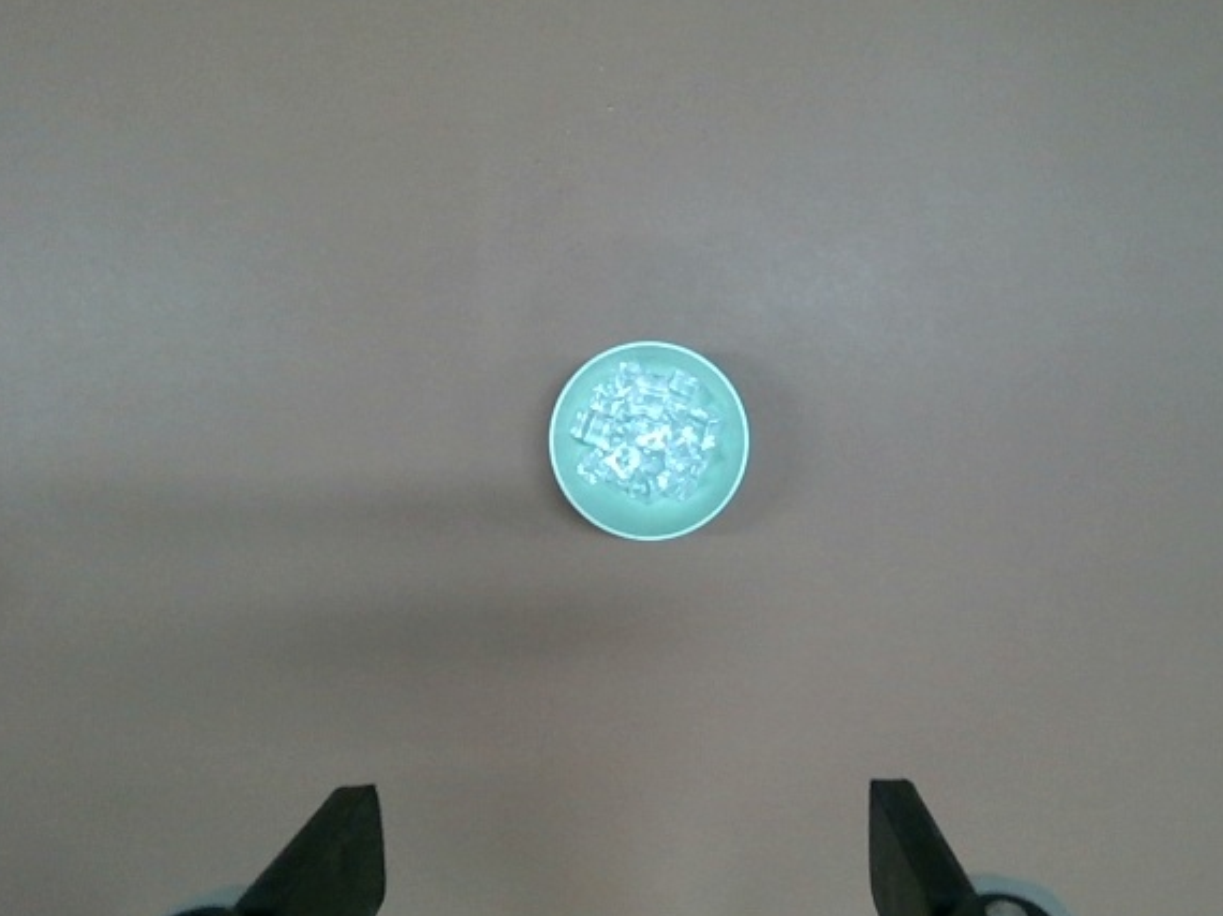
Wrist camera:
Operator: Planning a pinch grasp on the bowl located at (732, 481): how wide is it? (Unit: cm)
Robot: around 13.8 cm
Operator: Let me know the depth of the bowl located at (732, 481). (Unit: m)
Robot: around 0.575 m
